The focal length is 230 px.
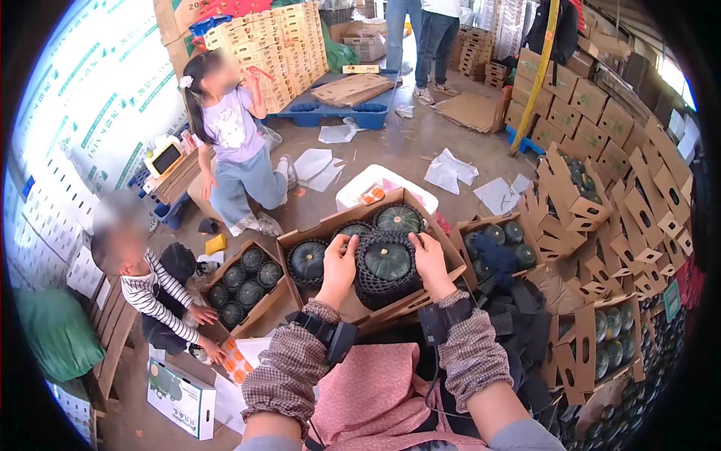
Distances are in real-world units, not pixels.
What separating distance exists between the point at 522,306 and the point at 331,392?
23.84 inches

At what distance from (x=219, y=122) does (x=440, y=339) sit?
1015mm

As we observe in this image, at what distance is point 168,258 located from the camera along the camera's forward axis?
630 millimetres

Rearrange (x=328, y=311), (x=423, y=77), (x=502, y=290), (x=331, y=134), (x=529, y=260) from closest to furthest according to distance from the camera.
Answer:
(x=328, y=311) → (x=502, y=290) → (x=529, y=260) → (x=331, y=134) → (x=423, y=77)

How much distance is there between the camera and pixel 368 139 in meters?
1.447

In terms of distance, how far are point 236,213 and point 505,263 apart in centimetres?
106.3

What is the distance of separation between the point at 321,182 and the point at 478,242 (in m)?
0.811

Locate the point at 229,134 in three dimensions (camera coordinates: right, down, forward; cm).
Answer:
(-53.6, -33.1, 81.0)

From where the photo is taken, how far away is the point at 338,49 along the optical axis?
1.979 meters

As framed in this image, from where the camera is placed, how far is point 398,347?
1.255 ft

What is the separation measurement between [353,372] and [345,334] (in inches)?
5.29

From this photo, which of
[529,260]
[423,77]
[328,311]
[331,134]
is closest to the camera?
[328,311]

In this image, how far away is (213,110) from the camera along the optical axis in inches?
28.66

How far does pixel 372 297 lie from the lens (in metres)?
0.431

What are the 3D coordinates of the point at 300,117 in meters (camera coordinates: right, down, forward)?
(-0.386, -0.642, 1.414)

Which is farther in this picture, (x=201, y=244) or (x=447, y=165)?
(x=447, y=165)

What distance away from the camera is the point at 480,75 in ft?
7.297

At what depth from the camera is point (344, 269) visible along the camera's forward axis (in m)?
0.383

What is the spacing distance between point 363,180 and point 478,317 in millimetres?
821

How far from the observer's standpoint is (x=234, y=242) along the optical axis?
3.219 feet

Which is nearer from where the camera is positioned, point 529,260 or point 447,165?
point 529,260

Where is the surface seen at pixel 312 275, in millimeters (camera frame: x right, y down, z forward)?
(-98, 133, 480)
